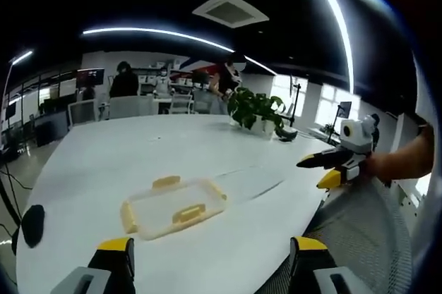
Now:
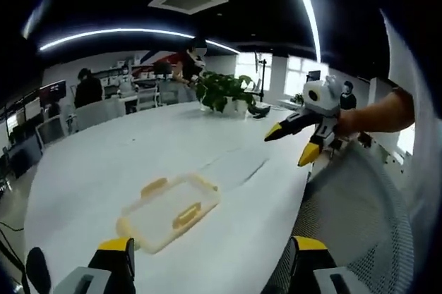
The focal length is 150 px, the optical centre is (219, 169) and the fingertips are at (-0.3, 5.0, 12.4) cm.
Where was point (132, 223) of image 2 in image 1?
[135, 209]
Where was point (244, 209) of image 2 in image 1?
[248, 221]
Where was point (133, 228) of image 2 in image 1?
[136, 214]
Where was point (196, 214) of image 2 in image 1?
[199, 215]
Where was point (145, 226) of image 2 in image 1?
[147, 214]
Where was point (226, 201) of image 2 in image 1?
[232, 211]
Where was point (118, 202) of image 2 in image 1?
[128, 188]
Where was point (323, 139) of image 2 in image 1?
[346, 169]
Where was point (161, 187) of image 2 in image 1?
[173, 184]
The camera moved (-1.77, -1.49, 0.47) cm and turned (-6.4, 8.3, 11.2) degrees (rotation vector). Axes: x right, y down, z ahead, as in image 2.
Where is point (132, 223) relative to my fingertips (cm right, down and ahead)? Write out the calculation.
Match in image 1: (135, 209)
Lens distortion: too large to triangulate
Depth by eye ≈ 21.6 cm
Right of the camera ≈ -15.1 cm
Down from the camera ≈ 9.3 cm
Offset = (right, down, depth) - fingertips = (-15.1, 9.3, 21.6) - (-0.3, 5.0, 12.4) = (-14.8, 4.3, 9.2) cm
Between the fingers? no
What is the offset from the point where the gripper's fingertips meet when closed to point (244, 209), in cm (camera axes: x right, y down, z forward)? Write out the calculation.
Match in image 1: (248, 221)
Lens distortion: too large to triangulate
Depth by eye ≈ 27.0 cm
Right of the camera ≈ 4.7 cm
Down from the camera ≈ 7.3 cm
Offset = (right, down, depth) - fingertips = (4.7, 7.3, 27.0) - (-0.3, 5.0, 12.4) = (5.0, 2.3, 14.6) cm
Between the fingers? no
